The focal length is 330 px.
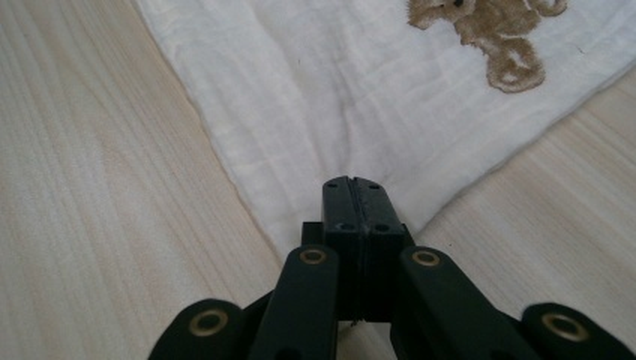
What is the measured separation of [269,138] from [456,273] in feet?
0.277

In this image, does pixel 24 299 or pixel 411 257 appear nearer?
pixel 411 257

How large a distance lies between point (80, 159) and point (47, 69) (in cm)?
5.2

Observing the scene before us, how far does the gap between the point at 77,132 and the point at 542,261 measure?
0.177 m

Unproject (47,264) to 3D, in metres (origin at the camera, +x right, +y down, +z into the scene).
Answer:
(-0.091, 0.029, 0.109)

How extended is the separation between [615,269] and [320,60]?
13.0 centimetres

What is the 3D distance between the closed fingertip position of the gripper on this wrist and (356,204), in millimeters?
28

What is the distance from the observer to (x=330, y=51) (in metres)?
0.142

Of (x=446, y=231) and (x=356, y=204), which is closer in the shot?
(x=356, y=204)

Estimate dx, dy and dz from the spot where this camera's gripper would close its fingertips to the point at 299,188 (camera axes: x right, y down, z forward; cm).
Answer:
(-1.5, -0.4, 0.5)

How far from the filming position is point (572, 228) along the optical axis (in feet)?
0.362

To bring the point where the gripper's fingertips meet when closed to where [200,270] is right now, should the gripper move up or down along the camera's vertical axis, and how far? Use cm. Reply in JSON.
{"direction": "down", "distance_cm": 2.3}

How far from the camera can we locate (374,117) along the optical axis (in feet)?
0.423

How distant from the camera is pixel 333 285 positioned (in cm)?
6.1

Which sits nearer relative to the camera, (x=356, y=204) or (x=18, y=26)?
(x=356, y=204)

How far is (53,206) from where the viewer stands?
117 mm

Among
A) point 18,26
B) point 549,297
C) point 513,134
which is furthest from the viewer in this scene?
point 18,26

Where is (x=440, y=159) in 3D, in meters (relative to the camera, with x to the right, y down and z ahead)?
(0.046, -0.007, 0.121)

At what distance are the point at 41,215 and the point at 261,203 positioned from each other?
80 mm

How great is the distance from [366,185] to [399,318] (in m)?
0.036

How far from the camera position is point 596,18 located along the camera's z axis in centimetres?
14.7

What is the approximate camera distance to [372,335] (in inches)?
3.34

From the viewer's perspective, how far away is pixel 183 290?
0.344 feet

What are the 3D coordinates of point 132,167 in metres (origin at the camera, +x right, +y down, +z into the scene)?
(-0.070, -0.005, 0.123)

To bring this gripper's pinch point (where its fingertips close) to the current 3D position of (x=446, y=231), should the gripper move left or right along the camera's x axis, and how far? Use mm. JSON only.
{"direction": "right", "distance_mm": 35}

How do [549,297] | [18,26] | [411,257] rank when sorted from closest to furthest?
[411,257], [549,297], [18,26]

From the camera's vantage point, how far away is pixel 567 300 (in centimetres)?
10.1
